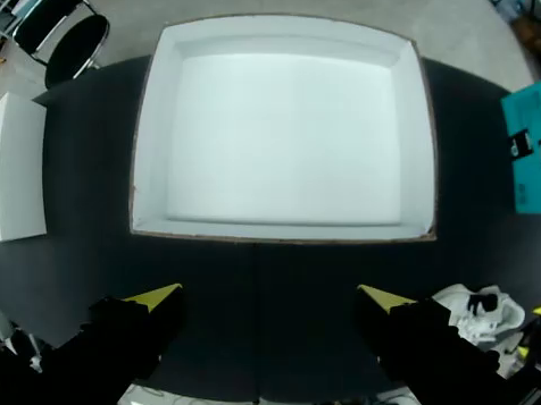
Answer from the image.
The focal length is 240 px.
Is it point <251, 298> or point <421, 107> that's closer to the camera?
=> point <421, 107>
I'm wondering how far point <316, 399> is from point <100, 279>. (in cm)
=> approx. 48.1 cm
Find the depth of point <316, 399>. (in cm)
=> approx. 35.2 cm
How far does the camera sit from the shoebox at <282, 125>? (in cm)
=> approx. 34.7 cm
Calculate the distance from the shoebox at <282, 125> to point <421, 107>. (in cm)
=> approx. 20.8 cm
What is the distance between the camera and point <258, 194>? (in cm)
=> approx. 34.8 cm
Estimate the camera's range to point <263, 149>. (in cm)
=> approx. 34.8 cm
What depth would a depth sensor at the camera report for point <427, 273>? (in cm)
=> approx. 34.7 cm
